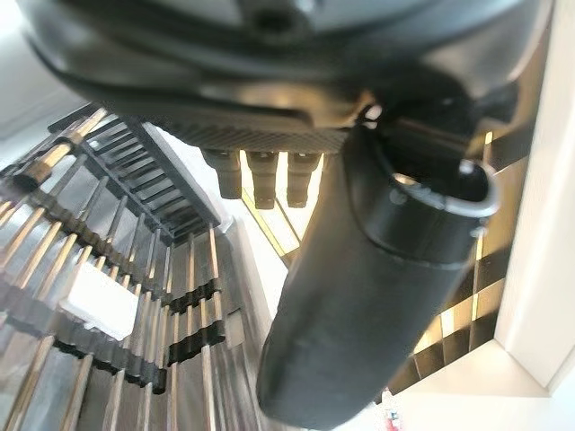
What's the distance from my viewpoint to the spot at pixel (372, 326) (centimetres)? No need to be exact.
roughly 7 cm

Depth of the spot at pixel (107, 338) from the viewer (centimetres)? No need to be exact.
roughly 23 cm

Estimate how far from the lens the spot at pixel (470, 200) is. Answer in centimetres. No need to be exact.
roughly 5 cm

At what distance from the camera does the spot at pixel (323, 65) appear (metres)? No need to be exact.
roughly 0.05 m

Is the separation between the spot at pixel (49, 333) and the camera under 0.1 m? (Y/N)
N

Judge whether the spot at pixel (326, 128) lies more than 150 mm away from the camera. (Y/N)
N

